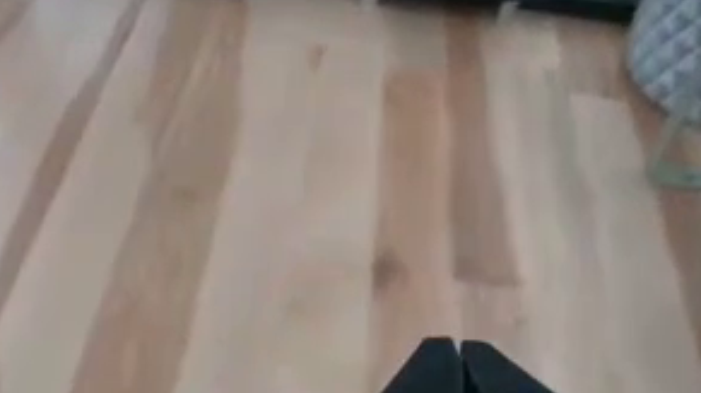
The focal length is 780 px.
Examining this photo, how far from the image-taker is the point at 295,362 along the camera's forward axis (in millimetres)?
372

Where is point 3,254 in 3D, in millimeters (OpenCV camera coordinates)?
(-174, 30, 400)

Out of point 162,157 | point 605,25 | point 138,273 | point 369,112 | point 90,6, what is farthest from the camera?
point 605,25

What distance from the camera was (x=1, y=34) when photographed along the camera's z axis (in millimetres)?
530

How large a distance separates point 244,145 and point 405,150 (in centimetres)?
9.9

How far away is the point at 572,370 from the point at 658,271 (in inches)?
3.74

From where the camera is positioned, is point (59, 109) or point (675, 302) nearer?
point (675, 302)

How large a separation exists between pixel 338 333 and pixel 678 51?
31.0 centimetres

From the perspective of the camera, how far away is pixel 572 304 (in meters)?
0.413

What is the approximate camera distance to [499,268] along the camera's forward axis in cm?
42.7

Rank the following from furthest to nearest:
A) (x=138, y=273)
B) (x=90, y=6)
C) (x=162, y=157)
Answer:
(x=90, y=6)
(x=162, y=157)
(x=138, y=273)

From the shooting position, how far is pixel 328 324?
389 mm

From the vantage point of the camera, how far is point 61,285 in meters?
0.390

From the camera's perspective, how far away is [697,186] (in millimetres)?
492

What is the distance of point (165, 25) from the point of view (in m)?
0.559

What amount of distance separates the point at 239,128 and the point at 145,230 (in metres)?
0.098

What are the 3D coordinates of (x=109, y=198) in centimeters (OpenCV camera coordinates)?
(-13.1, 0.2, 43.5)

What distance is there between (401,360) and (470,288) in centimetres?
6.2

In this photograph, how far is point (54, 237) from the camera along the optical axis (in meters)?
0.411

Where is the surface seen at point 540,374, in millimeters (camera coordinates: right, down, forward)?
(94, 88, 379)

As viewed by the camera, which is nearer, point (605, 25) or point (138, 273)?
point (138, 273)

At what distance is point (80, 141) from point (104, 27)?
11.8 cm

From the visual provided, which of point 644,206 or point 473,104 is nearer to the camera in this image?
point 644,206
